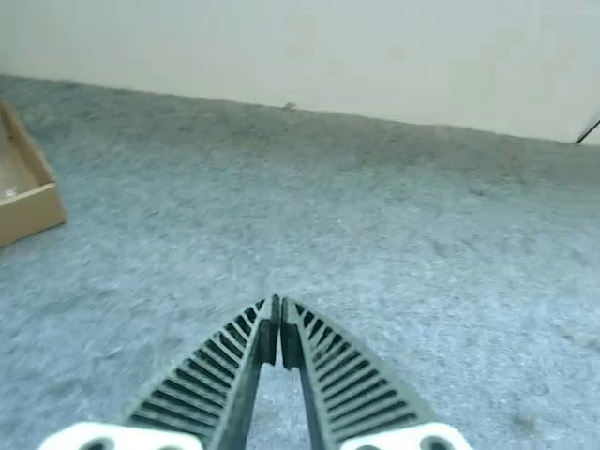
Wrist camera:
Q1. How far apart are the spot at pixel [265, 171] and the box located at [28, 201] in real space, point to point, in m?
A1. Around 0.211 metres

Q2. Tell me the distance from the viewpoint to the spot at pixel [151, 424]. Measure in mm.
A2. Around 79 millimetres

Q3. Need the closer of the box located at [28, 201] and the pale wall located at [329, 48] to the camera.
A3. The box

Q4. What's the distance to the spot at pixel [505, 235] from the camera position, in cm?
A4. Around 42.5 centimetres

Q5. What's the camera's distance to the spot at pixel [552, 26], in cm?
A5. Around 46.4 centimetres

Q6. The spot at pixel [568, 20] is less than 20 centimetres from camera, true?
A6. No

